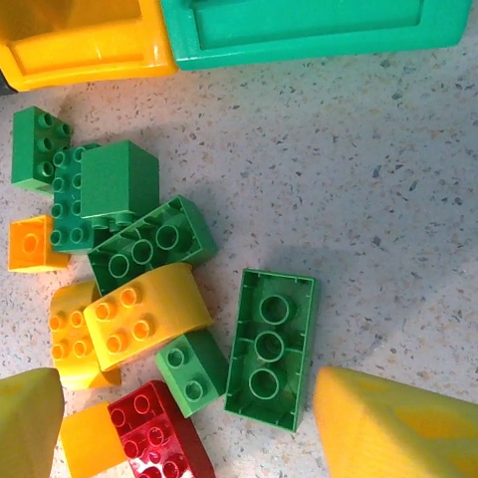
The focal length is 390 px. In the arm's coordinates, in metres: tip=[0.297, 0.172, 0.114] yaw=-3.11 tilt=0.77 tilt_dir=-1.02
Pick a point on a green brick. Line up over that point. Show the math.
Green brick: at (272, 349)
Where the gripper would land: (272, 356)
Error right in the picture ≈ -0.003 m
Error up in the picture ≈ 0.003 m
Picture right, in the arm's axes = (cos(yaw), sin(yaw)) = (cos(-3.11), sin(-3.11)) = (-1.000, -0.032)
Picture up, in the arm's axes = (-sin(yaw), cos(yaw)) = (0.032, -1.000)
Move = error right × picture right + error up × picture up = -0.003 × (-1.000, -0.032) + 0.003 × (0.032, -1.000) = (0.003, -0.003) m
New position = tip + move = (0.297, 0.172) + (0.003, -0.003) = (0.300, 0.169) m
Distance to move = √(0.003² + (-0.003)²) = 0.004 m
Lined up already (within 0.02 m)? 0.004 < 0.02, so yes
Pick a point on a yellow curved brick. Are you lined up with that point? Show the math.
Yellow curved brick: at (75, 358)
Where the gripper would land: (272, 356)
Error right in the picture ≈ -0.109 m
Error up in the picture ≈ -0.005 m
Picture right, in the arm's axes = (cos(yaw), sin(yaw)) = (cos(-3.11), sin(-3.11)) = (-1.000, -0.032)
Picture up, in the arm's axes = (-sin(yaw), cos(yaw)) = (0.032, -1.000)
Move = error right × picture right + error up × picture up = -0.109 × (-1.000, -0.032) + (-0.005) × (0.032, -1.000) = (0.109, 0.008) m
New position = tip + move = (0.297, 0.172) + (0.109, 0.008) = (0.406, 0.180) m
Distance to move = √(0.109² + 0.008²) = 0.109 m
Lined up (within 0.02 m)? 0.109 ≥ 0.02, so no
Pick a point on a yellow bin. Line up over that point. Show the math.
Yellow bin: at (46, 42)
Where the gripper would land: (272, 356)
Error right in the picture ≈ -0.113 m
Error up in the picture ≈ 0.171 m
Picture right, in the arm's axes = (cos(yaw), sin(yaw)) = (cos(-3.11), sin(-3.11)) = (-1.000, -0.032)
Picture up, in the arm's axes = (-sin(yaw), cos(yaw)) = (0.032, -1.000)
Move = error right × picture right + error up × picture up = -0.113 × (-1.000, -0.032) + 0.171 × (0.032, -1.000) = (0.118, -0.167) m
New position = tip + move = (0.297, 0.172) + (0.118, -0.167) = (0.415, 0.005) m
Distance to move = √(0.118² + (-0.167)²) = 0.204 m
Lined up already (within 0.02 m)? 0.204 ≥ 0.02, so no
